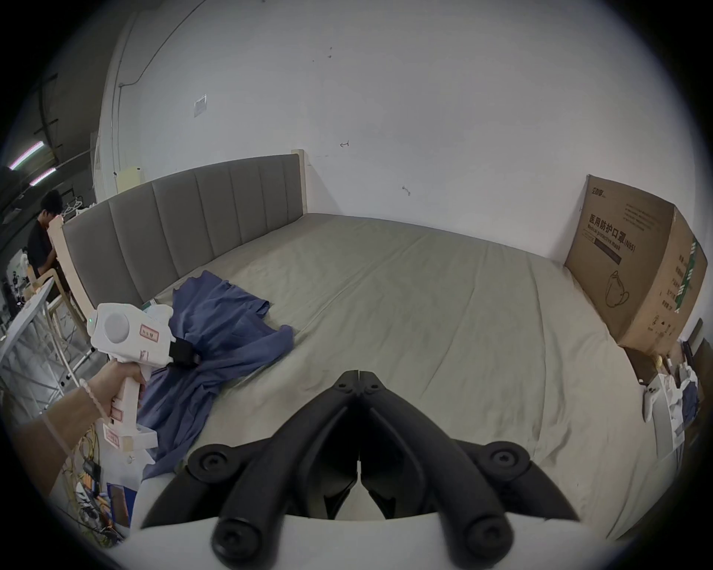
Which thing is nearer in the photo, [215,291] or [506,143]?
[215,291]

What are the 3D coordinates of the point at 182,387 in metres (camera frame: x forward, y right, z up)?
(0.248, -0.293, -0.172)

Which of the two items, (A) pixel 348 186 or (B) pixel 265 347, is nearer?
(B) pixel 265 347

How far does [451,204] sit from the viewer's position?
0.893m

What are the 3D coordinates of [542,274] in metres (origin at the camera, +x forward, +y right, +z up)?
(0.623, 0.736, 0.044)

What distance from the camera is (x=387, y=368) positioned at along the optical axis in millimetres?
333

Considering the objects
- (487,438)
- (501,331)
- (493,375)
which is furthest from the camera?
(501,331)

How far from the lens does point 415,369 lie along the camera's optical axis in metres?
0.330

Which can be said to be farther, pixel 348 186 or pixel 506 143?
pixel 348 186

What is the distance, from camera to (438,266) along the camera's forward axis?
2.074ft

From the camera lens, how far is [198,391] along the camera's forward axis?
252 mm

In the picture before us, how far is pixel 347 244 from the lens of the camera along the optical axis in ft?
2.500

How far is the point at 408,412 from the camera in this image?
2.72 inches

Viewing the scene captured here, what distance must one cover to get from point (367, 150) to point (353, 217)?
0.362 metres

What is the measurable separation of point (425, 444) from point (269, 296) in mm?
500

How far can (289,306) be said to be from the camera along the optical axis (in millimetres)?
464

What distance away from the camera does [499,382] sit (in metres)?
0.292

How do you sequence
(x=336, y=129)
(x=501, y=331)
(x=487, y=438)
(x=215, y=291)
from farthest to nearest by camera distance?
(x=336, y=129) → (x=215, y=291) → (x=501, y=331) → (x=487, y=438)

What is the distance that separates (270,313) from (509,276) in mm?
733

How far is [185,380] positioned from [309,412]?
351mm

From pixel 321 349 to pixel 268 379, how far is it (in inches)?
4.30

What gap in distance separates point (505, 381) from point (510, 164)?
0.916 meters

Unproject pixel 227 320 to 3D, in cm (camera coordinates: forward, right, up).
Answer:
(39.2, -27.3, -7.3)
